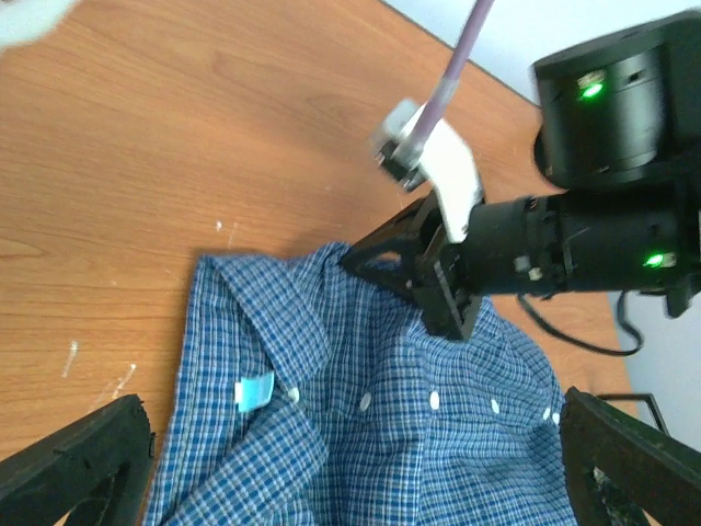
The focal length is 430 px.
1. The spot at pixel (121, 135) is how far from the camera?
approx. 0.276 metres
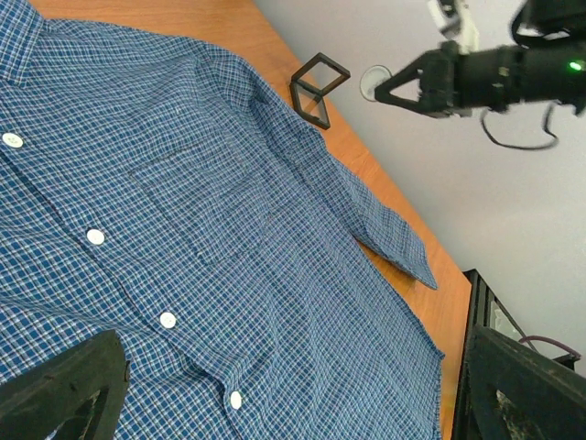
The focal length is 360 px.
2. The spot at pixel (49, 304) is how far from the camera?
approx. 0.234 metres
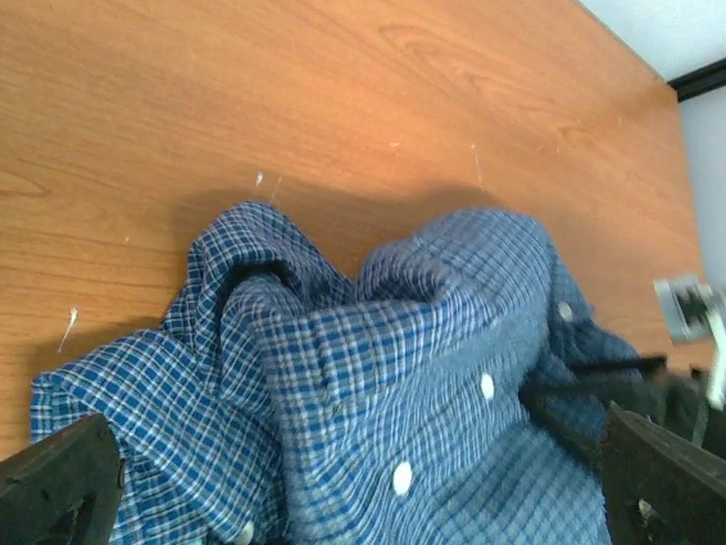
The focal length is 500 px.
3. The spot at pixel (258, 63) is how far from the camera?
approx. 0.288 metres
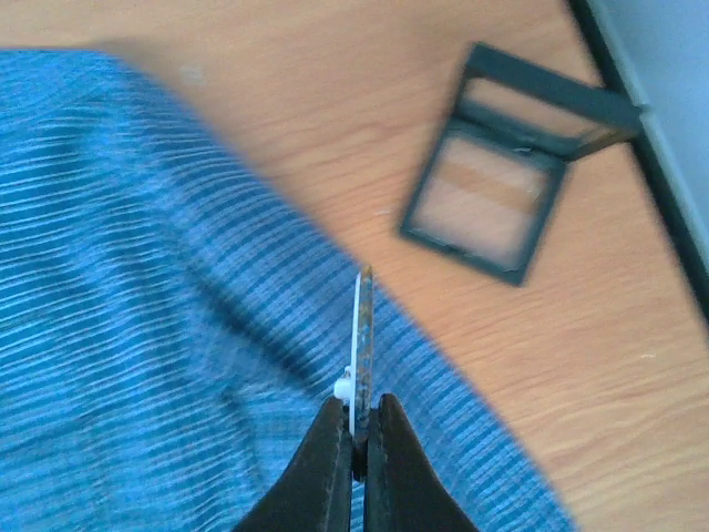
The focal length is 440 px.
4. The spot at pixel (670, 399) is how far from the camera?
approx. 0.213 metres
